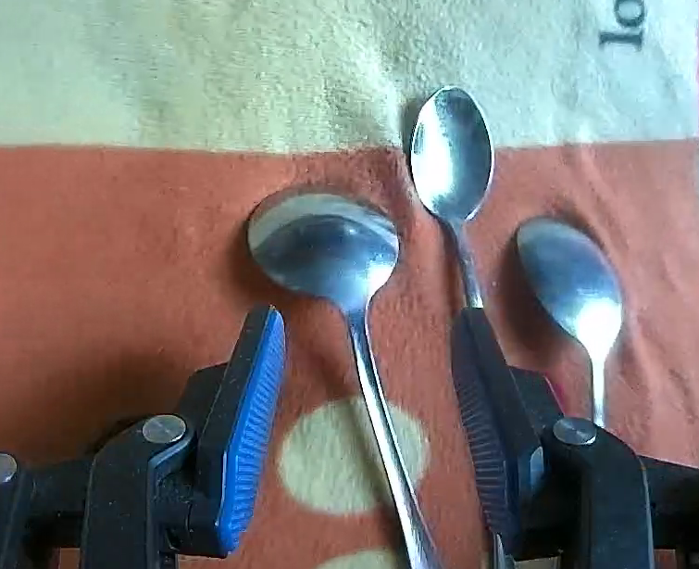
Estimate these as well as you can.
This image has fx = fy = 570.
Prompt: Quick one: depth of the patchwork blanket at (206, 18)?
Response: 0.154 metres

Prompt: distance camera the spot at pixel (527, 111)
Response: 0.190 metres

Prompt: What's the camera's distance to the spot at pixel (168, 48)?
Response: 0.153 metres

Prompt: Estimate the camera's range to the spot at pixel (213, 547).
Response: 0.074 metres

